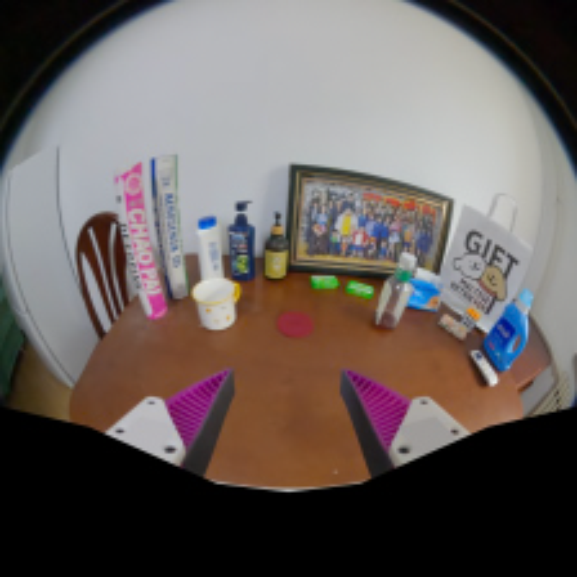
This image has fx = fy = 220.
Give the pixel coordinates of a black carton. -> I can't tell, because I don't see any black carton.
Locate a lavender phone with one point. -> I don't see any lavender phone in this image.
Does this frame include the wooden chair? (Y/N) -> Y
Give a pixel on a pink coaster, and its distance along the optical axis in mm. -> (294, 325), 531 mm
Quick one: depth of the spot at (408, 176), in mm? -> 631 mm
